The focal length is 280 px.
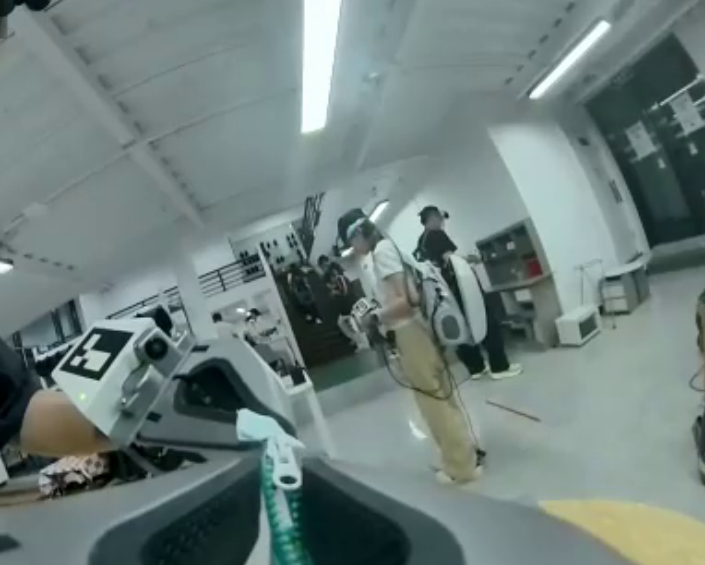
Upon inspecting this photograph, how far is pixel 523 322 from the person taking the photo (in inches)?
125.31

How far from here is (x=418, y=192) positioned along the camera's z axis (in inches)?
182.55

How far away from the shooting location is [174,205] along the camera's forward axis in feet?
9.139

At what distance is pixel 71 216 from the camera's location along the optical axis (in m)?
1.857

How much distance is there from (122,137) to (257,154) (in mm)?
1497

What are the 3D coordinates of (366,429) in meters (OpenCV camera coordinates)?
(0.181, 1.371, 2.465)

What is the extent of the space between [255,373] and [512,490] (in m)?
1.693

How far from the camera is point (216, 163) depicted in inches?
100.53

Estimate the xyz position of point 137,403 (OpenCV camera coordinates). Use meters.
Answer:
(-0.142, 0.081, 0.140)

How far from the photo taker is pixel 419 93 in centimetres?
289.3

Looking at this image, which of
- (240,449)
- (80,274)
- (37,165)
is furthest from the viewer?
(80,274)

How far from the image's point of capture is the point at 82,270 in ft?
8.699

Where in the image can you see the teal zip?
[286,543]

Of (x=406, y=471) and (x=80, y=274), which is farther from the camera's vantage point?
(x=80, y=274)

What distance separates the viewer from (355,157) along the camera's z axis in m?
3.360

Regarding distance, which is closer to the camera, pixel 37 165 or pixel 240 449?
pixel 240 449

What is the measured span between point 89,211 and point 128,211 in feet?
1.408

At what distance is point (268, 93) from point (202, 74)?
0.604 m
